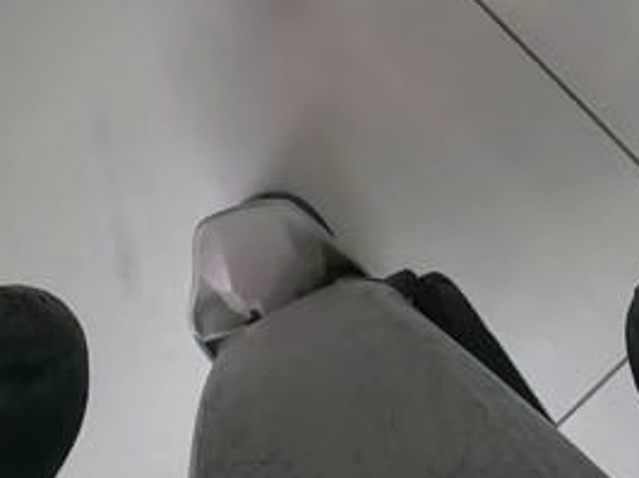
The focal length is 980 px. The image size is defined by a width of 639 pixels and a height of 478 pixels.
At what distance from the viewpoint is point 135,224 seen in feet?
2.017

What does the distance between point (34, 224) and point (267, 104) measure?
165mm

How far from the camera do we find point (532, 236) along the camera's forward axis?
0.618 meters

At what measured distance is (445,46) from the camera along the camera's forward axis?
0.603 meters

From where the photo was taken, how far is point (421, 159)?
61.2 centimetres

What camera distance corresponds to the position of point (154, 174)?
2.005 ft

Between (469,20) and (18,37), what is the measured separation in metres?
0.279

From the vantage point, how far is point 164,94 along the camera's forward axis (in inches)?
23.80

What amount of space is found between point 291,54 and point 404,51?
0.228 ft

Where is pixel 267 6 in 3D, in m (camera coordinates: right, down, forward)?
(-0.032, -0.144, 0.598)

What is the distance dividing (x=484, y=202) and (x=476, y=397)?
1.535ft

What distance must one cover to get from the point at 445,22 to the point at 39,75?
0.253 metres

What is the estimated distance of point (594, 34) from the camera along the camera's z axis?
60.3cm

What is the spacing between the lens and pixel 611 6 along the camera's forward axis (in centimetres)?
60.0

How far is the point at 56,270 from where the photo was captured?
0.617 metres

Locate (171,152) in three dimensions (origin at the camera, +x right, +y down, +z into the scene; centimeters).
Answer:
(-9.2, -5.5, 61.0)

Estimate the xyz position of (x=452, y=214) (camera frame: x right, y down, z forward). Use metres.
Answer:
(0.083, -0.016, 0.616)

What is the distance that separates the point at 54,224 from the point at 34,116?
6.9 cm
